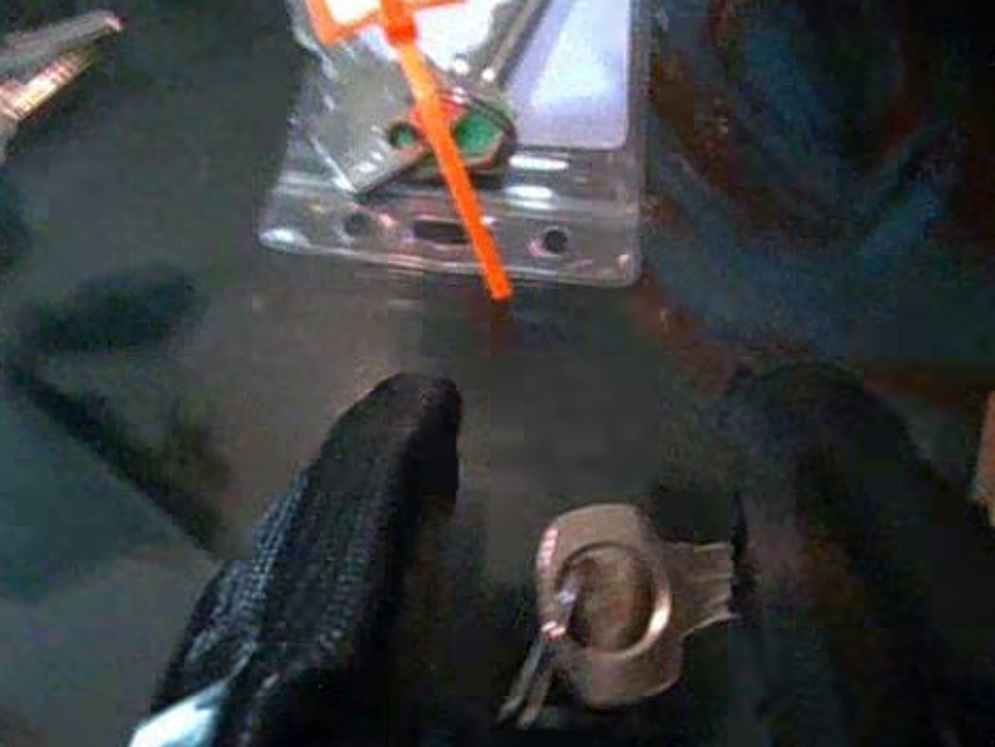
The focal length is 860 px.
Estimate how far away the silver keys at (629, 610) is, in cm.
11.3
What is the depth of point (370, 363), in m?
0.136
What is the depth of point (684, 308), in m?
0.138
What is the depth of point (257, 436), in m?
0.132
